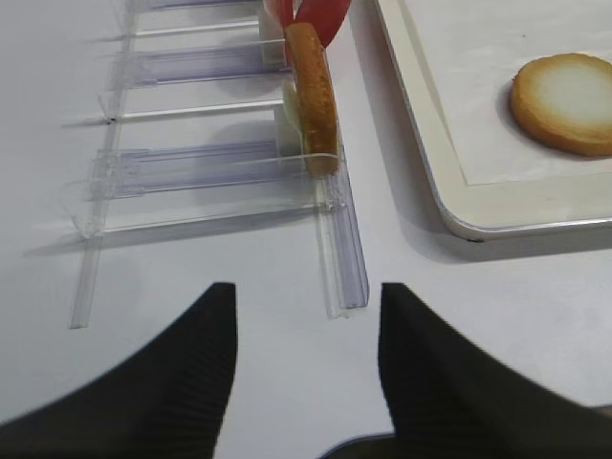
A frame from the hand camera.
How far away does the spot at [299, 251] sit from the point where this was shot (m)? No need to be exact. Digits only.
0.34
At what distance from the camera does the spot at [346, 71] appear (m)? No need to be exact. Digits only.
0.45
What's the camera's distance to the spot at [154, 194] (m)? No need to be exact. Digits only.
0.38
Work out which of the spot at [228, 95] and the spot at [550, 107] is closer to the camera.
spot at [550, 107]
How far does the spot at [96, 152] lie from the point of view of this shot (m)? No need to be exact. Digits only.
0.41
need distance the spot at [459, 109] to the spot at [346, 71]
I need it in m. No need to be exact. Digits only.
0.11
Compute the norm of the vector from the spot at [96, 152] to the spot at [228, 95]. I need it in m. No need to be exact. Digits only.
0.13
Find the distance between the spot at [154, 194] and the spot at [299, 251]. I need it in m. No need to be exact. Digits only.
0.13
